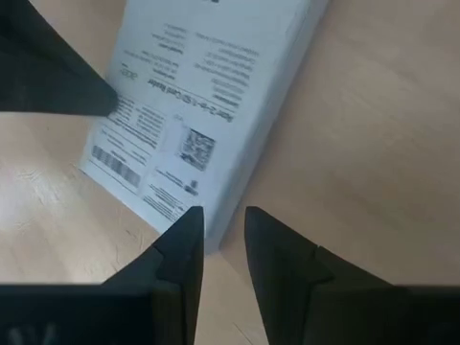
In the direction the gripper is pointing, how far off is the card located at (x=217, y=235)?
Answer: 1.6 centimetres
